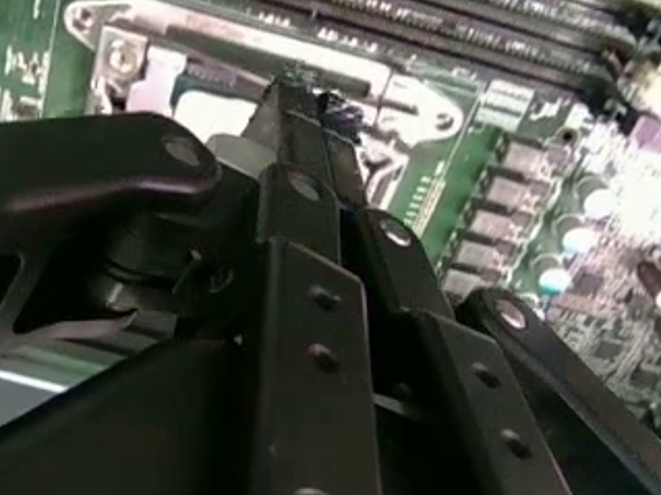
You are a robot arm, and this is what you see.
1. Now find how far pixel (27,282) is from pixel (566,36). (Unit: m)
~0.147 m
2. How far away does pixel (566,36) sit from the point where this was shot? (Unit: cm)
Estimated at 19.7 cm.
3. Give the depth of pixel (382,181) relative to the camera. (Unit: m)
I'd say 0.218 m.
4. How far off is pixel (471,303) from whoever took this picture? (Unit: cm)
I'd estimate 12.6 cm.
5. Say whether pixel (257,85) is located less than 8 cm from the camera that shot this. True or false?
false
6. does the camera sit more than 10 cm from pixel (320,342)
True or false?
false
